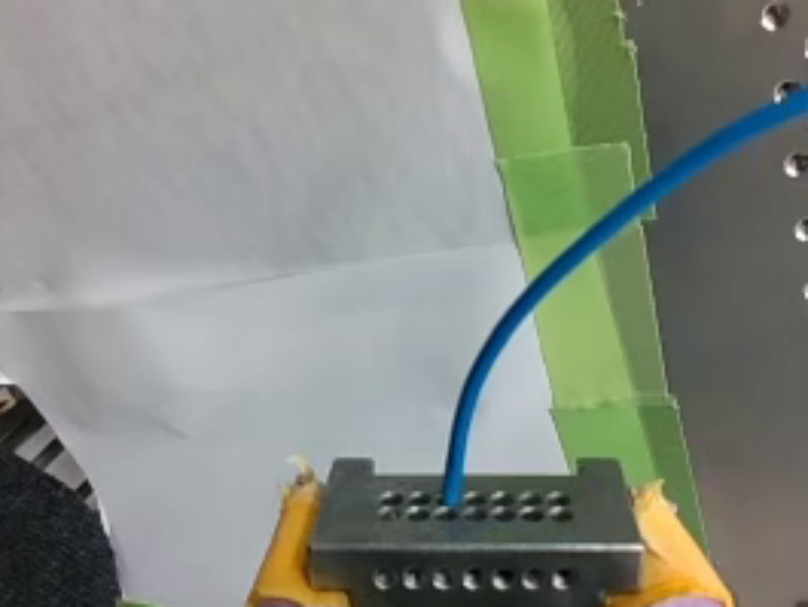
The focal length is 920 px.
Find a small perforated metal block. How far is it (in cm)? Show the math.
Pixel: (480, 535)
Edges: (312, 536), (638, 536)
Apparent size = 638 − 312 = 326 px
Physical size ≈ 4.1 cm
Distance from the camera = focal length × physical size / apparent size = 920 × 4.1 / 326 = 11.6 cm
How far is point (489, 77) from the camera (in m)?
0.257
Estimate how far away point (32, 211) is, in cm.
35.4
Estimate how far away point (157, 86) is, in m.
0.298
